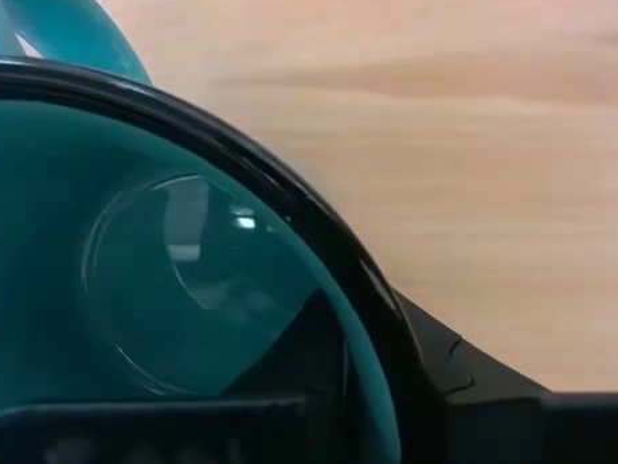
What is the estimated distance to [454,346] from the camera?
0.236 feet

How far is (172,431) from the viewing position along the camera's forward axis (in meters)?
0.036

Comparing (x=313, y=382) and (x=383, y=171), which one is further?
(x=383, y=171)

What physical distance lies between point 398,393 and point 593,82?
0.120 metres

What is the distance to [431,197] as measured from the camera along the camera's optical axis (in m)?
0.152

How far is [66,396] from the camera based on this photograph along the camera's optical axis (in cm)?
12.9

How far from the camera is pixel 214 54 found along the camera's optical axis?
0.159 m

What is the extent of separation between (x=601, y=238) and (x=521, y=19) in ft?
0.248

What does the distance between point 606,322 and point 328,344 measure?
0.124 m

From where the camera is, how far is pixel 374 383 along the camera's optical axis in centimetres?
7.1

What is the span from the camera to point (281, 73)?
154 mm

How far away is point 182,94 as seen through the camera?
6.51 inches

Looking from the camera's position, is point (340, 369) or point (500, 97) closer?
point (340, 369)

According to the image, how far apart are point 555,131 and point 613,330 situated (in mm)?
72

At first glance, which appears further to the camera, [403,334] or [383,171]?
[383,171]

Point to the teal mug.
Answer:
[57,256]

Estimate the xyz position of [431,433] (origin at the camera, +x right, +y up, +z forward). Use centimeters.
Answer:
(1.8, -2.9, 6.3)

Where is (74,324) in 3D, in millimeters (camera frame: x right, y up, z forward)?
(-72, -29, 137)
